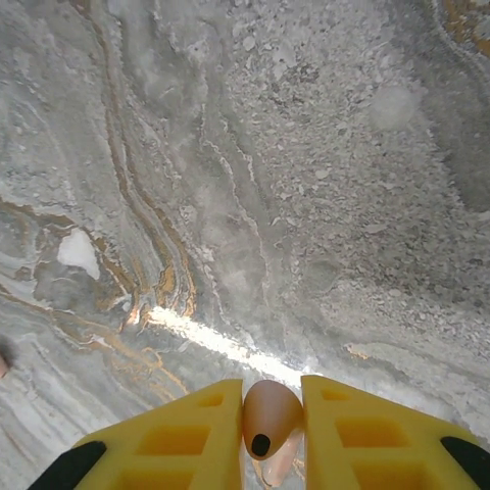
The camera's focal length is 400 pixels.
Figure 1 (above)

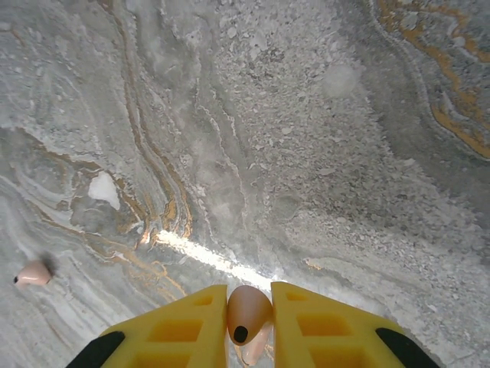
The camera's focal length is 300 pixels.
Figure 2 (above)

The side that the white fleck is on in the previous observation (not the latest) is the left.
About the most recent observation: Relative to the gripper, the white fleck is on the left.
